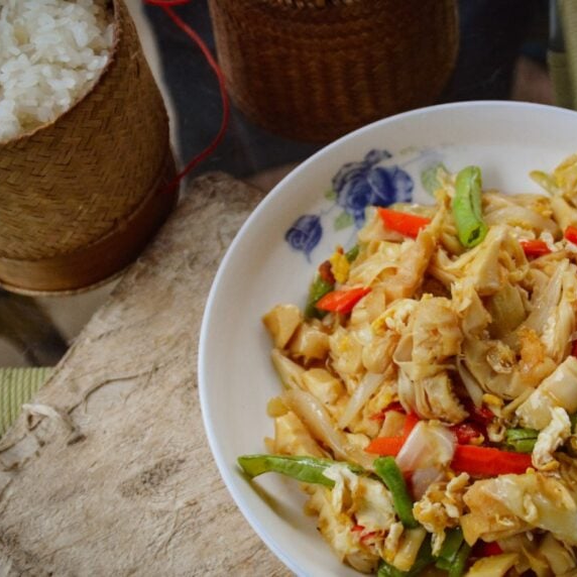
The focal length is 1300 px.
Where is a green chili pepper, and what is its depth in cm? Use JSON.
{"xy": [293, 468], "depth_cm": 45.1}
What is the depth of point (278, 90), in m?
0.565
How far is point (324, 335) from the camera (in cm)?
49.1
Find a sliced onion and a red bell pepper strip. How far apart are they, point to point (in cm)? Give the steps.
Sliced onion: at (325, 427), depth ≈ 46.8 cm
Red bell pepper strip: at (463, 457), depth ≈ 43.7 cm
Gap across the image ≈ 4.7 cm
Depth gap = 46.8 − 43.7 = 3.1 cm
Total distance = √(gap across the image² + depth gap²) = √(4.7² + 3.1²) = 5.6 cm
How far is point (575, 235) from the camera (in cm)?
48.1
